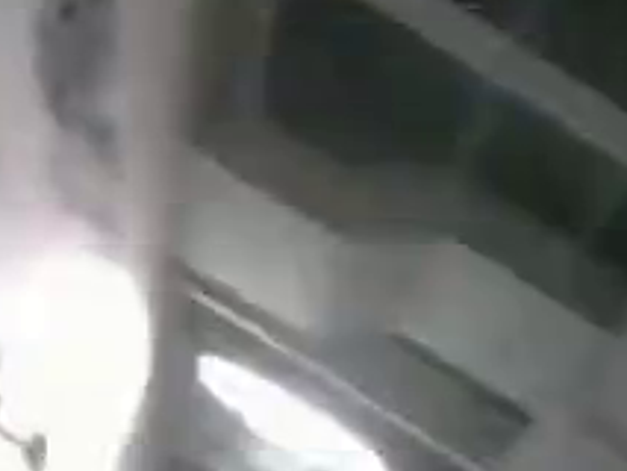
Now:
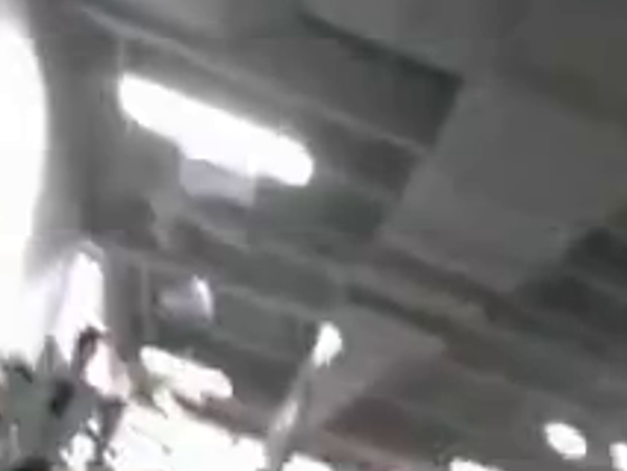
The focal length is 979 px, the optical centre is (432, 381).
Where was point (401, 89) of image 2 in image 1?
[473, 413]
